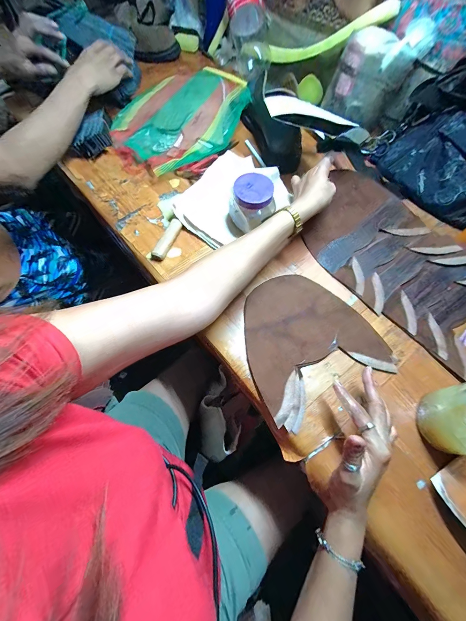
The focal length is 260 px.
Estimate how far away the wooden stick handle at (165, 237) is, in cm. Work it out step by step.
Edges: (179, 220), (154, 260)
True size ≈ 9.0 cm
Size in the image = √((179 - 154)² + (260 - 220)²) = 47 px
Distance from the camera = focal length · true size / size in the image = 260 · 9.0 / 47 = 49.8 cm
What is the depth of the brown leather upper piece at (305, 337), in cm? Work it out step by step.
Edges: (246, 300), (397, 371)
True size ≈ 27.1 cm
Size in the image = √((397 - 246)² + (371 - 300)²) = 167 px
Distance from the camera = focal length · true size / size in the image = 260 · 27.1 / 167 = 42.2 cm
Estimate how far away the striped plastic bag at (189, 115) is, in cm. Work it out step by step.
Edges: (114, 147), (251, 93)
True size ≈ 35.7 cm
Size in the image = √((251 - 114)² + (147 - 93)²) = 147 px
Distance from the camera = focal length · true size / size in the image = 260 · 35.7 / 147 = 63.1 cm
